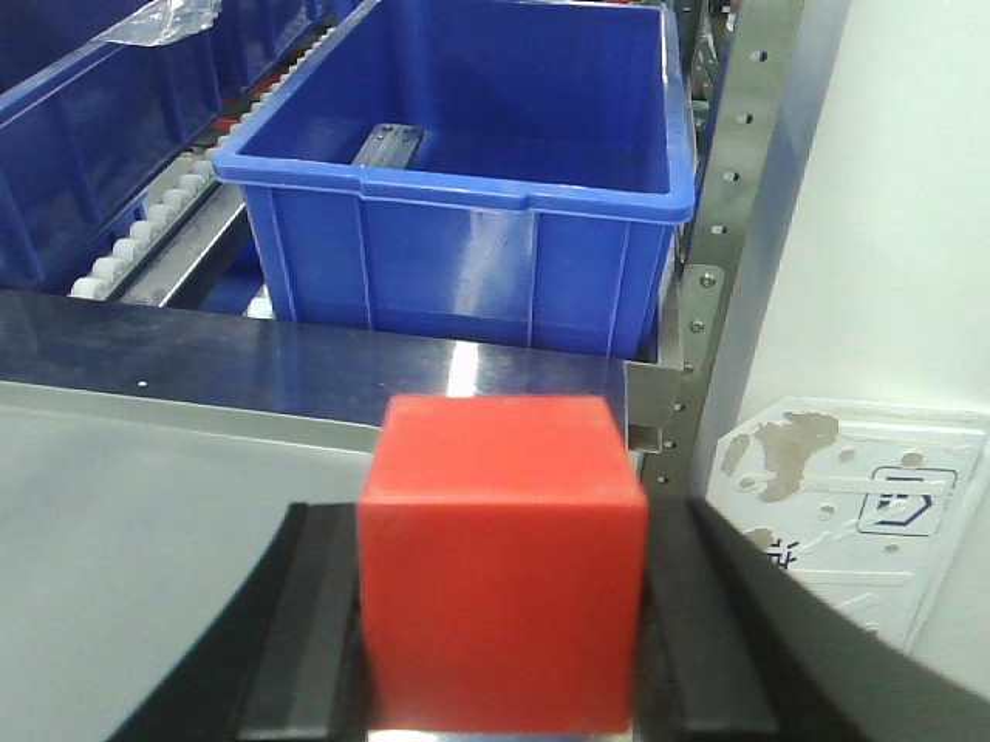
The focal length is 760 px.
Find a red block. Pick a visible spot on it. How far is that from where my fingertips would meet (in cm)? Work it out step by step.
Where the fingertips would meet: at (495, 536), depth ≈ 12.0 cm
Red block: at (503, 506), depth ≈ 8.5 cm
Ahead = object depth - fingertip depth = 8.5 - 12.0 = -3.5 cm
Right of the fingertips ≈ 0.1 cm
Down from the fingertips ≈ -1.2 cm
Total distance = √(ahead² + right² + down²) = √((-3.5)² + 0.1² + (-1.2)²) = 3.7 cm
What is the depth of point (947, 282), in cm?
77.4
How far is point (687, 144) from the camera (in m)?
0.609
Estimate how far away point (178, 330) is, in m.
0.613
